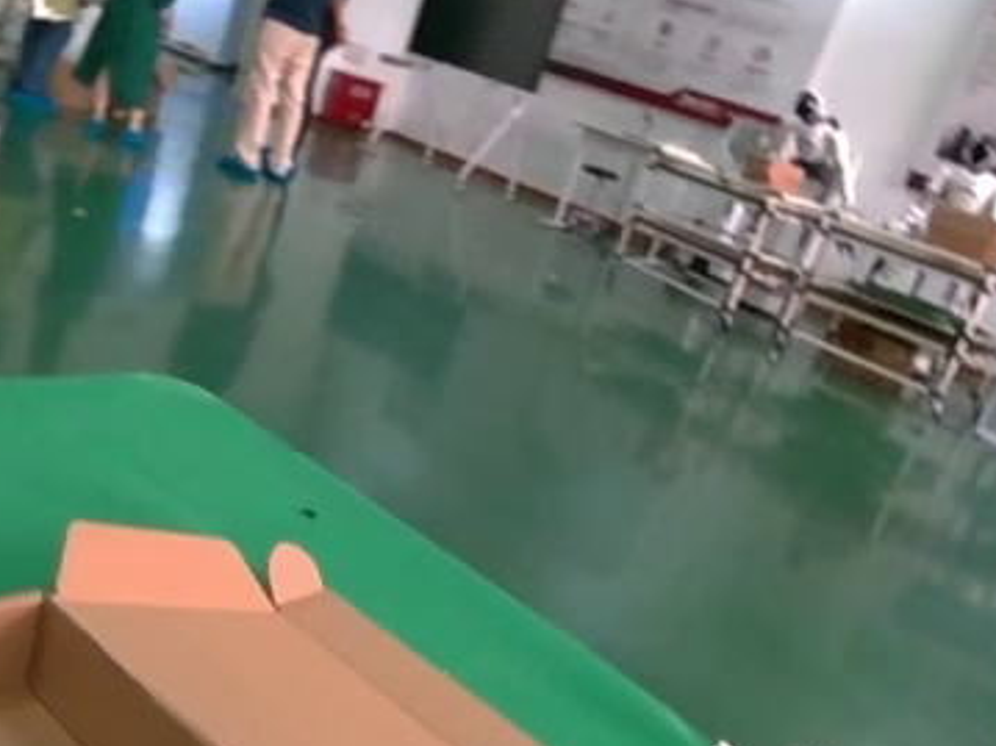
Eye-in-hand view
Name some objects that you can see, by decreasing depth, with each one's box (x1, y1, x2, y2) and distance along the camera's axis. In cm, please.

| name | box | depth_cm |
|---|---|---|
| red box | [319, 72, 383, 133] | 691.7 |
| metal workbench | [616, 153, 827, 324] | 522.6 |
| white humanoid robot | [780, 92, 857, 208] | 510.4 |
| brown cardboard box | [744, 153, 805, 197] | 508.3 |
| brown cardboard box | [832, 319, 924, 391] | 495.3 |

